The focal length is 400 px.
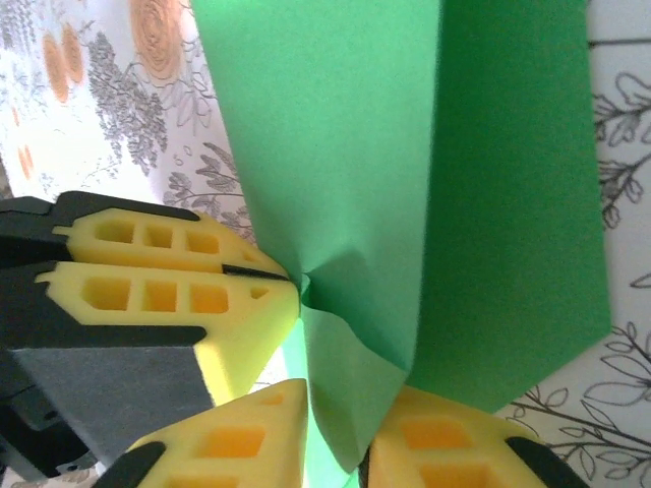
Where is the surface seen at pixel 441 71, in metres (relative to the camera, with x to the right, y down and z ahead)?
(0.020, -0.030, 0.070)

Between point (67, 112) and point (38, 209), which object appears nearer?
point (38, 209)

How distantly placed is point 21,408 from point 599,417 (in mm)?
122

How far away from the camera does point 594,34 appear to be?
0.186ft

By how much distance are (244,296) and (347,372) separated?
0.125ft

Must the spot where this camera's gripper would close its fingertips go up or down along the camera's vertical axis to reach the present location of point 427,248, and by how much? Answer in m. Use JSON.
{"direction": "up", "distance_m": 0.035}

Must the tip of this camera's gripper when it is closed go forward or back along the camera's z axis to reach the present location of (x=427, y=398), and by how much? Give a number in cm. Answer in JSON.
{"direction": "back", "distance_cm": 1.7}

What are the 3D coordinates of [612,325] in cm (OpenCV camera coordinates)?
(4.7, 1.4, 6.5)

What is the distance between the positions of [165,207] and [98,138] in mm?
132

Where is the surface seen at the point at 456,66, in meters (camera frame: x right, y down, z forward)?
(0.022, -0.031, 0.068)

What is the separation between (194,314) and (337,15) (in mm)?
75

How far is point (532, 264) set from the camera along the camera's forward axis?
0.228 feet

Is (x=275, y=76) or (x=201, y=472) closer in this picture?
(x=201, y=472)

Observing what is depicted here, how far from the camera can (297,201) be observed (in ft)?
0.365

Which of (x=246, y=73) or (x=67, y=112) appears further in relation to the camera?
(x=67, y=112)

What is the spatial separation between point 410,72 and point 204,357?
76 millimetres

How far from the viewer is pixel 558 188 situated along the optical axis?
0.210 ft

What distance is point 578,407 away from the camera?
2.84 inches

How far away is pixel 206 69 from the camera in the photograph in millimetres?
128

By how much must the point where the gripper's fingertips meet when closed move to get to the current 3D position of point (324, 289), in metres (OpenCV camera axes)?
(-0.002, -0.023, 0.016)

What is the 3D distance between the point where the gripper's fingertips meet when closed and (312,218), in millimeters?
45

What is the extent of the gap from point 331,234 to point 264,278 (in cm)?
2.7

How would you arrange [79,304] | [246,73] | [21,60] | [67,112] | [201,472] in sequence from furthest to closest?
[21,60] → [67,112] → [246,73] → [79,304] → [201,472]

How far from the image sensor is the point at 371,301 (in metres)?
0.093

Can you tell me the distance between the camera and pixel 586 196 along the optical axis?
0.062 meters

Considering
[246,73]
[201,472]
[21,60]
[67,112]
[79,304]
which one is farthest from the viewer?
[21,60]

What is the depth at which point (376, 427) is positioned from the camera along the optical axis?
0.067 m
